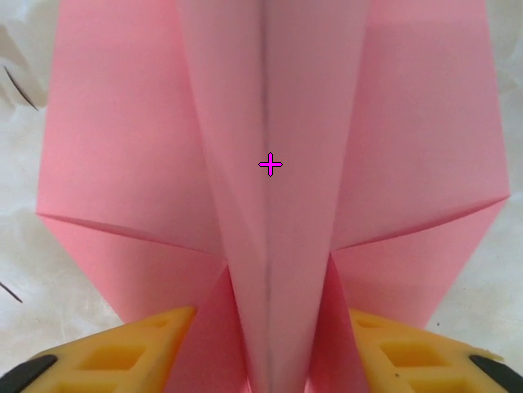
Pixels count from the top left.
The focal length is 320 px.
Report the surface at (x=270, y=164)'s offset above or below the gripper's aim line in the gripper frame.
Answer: Up by 1.9 in.
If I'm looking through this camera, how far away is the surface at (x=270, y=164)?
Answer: Approx. 2.7 in.
